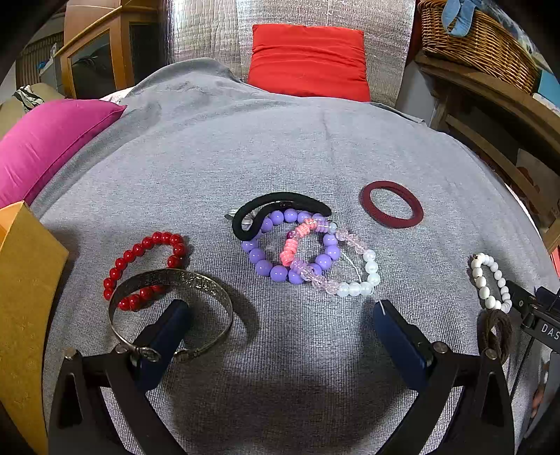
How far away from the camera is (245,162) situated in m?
0.193

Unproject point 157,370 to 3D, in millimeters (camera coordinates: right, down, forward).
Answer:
(-47, 50, 61)

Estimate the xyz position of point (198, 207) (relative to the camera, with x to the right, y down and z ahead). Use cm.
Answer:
(-6.1, -2.5, 15.4)

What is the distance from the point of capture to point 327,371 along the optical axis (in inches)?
3.33

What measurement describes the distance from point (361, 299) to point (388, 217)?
0.066m

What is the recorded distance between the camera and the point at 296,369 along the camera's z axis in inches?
3.38

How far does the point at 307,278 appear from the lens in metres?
0.111

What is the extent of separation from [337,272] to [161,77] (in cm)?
56.4

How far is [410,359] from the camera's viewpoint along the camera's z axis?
6.2cm

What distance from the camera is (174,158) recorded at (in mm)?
206

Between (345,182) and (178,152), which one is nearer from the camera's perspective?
(345,182)

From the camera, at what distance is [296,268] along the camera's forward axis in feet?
0.368

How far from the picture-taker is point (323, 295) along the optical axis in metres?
0.110

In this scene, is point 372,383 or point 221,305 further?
point 221,305

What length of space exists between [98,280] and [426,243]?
0.790ft

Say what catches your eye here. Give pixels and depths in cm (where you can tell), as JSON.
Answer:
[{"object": "red cushion", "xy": [308, 60], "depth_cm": 49.7}, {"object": "bronze bangle", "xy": [210, 284]}, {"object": "grey cloth", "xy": [280, 151], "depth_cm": 20.9}, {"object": "yellow box", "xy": [25, 298]}, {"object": "black hair tie", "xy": [280, 201]}, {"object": "brown cord bracelet", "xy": [497, 329]}]

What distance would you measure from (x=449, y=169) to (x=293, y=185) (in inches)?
10.10

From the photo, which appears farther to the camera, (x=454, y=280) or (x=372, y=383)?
(x=454, y=280)
